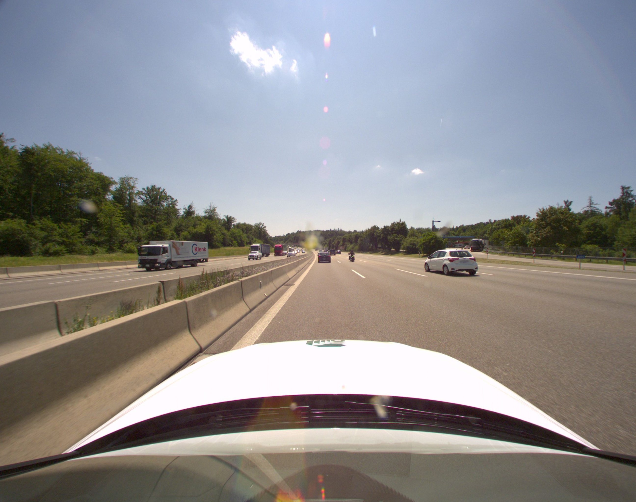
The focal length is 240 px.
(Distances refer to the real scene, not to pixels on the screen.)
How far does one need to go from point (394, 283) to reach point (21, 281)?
2458cm

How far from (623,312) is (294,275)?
1289cm

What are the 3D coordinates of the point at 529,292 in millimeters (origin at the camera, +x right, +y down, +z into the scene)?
(6998, 1411, 8027)

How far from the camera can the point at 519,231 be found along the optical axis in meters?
54.0

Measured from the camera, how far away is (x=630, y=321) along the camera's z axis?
15.3ft

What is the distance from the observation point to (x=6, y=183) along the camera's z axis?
50378 millimetres

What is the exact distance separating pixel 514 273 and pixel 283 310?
46.9 feet

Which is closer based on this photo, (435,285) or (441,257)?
(435,285)

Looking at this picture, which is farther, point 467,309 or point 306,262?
point 306,262

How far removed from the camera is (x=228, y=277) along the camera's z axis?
851 centimetres

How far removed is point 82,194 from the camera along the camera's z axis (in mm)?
65934

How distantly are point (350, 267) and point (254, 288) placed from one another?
16092 mm

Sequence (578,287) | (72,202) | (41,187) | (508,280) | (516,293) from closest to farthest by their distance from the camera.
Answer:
(516,293) < (578,287) < (508,280) < (41,187) < (72,202)

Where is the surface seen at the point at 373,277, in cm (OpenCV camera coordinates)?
(288, 156, 1356)

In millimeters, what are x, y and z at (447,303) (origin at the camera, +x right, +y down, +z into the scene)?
(3526, 1494, 6707)

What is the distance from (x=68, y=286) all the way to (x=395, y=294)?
1651 centimetres

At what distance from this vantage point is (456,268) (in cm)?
1282

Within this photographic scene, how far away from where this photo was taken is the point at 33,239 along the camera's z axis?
3615cm

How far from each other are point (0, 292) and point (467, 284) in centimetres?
2069

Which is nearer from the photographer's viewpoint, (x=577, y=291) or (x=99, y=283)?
(x=577, y=291)

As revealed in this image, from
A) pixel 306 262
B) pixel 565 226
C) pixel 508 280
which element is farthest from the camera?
pixel 565 226

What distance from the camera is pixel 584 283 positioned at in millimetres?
9519

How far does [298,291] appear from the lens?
9.15 metres
